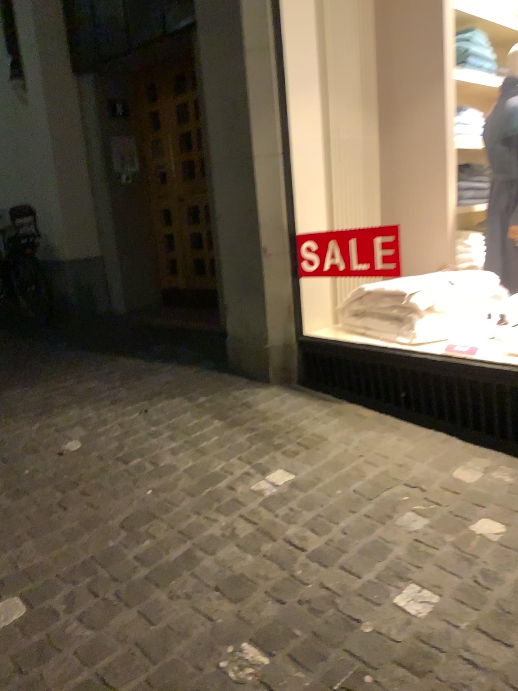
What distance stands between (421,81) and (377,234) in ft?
4.38

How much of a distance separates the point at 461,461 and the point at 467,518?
1.42 feet

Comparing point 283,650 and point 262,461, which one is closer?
point 283,650

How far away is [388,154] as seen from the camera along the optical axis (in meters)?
3.80

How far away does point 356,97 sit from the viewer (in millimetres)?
3621

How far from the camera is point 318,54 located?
10.9 feet

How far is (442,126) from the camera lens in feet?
11.8

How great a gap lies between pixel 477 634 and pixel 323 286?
217 cm

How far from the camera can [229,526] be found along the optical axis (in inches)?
81.7

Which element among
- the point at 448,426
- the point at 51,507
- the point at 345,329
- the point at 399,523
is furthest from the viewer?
the point at 345,329

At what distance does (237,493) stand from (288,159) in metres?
1.87

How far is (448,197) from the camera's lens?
3.65 m

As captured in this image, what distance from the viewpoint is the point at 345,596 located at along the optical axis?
1.70m

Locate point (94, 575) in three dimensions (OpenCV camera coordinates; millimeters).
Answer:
(-525, 762, 1854)

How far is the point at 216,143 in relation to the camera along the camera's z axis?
10.8 ft

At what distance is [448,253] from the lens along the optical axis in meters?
3.71

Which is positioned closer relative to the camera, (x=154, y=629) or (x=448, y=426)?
(x=154, y=629)

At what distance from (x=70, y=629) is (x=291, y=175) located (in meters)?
2.48

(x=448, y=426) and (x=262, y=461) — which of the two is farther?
(x=448, y=426)

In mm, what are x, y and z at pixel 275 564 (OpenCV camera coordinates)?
(56, 728, 1855)

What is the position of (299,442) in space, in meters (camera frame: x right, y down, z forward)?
(0.19, 0.49, 2.69)

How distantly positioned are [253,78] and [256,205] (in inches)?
26.1

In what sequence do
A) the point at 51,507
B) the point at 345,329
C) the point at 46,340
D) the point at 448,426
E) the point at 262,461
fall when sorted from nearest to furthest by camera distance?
the point at 51,507 < the point at 262,461 < the point at 448,426 < the point at 345,329 < the point at 46,340
